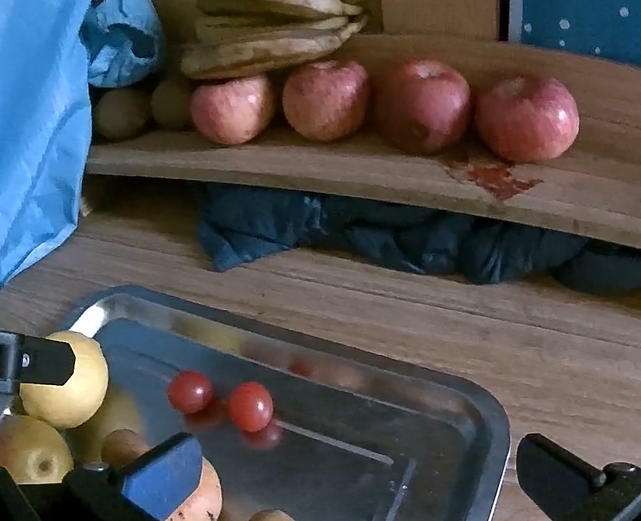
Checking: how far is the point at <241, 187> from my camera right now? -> 14.3 in
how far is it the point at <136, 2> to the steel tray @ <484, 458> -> 17.4 in
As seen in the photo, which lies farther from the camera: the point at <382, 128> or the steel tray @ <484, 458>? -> the point at <382, 128>
